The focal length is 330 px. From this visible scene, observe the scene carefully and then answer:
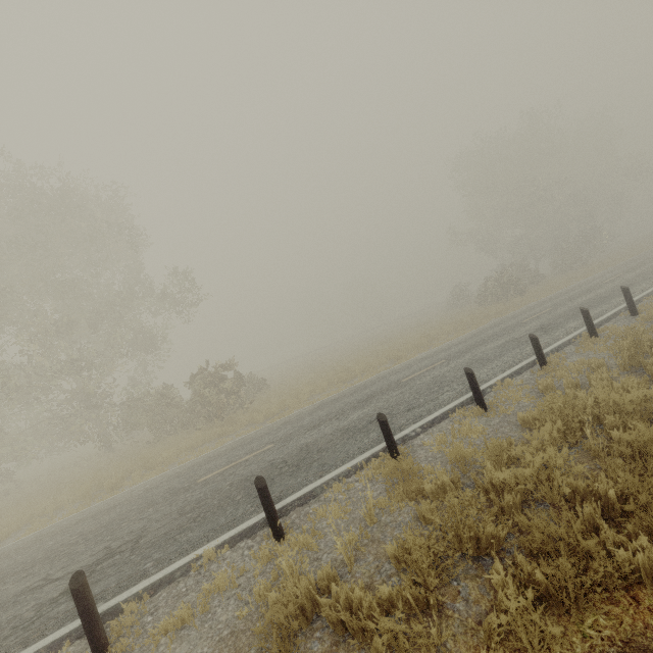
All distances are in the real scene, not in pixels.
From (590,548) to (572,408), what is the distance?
9.33ft

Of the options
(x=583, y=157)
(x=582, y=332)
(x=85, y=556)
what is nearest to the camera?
(x=85, y=556)

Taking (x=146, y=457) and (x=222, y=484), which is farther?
(x=146, y=457)

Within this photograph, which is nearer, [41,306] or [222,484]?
[222,484]

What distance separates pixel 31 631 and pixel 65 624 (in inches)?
26.0

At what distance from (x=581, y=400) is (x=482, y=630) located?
431 cm

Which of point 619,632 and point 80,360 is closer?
point 619,632

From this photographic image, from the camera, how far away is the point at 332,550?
15.3ft

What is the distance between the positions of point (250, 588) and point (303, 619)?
3.48ft

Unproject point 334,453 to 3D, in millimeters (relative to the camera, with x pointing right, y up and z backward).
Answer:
(180, -2982, -7664)

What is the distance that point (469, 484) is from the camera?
505 cm

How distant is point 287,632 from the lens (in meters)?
3.32

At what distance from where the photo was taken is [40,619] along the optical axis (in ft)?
17.0

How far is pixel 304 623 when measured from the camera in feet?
11.7

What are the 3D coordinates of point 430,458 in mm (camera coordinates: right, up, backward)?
(1989, -2537, -6270)

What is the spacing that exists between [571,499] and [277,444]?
745cm

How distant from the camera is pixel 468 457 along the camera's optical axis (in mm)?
5293

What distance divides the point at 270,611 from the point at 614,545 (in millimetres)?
3545

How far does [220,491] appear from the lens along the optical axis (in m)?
7.70

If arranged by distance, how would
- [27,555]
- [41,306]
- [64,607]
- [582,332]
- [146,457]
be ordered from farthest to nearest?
[41,306]
[146,457]
[582,332]
[27,555]
[64,607]

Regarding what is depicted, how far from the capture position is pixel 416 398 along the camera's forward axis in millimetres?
9523

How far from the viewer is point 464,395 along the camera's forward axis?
28.1 ft
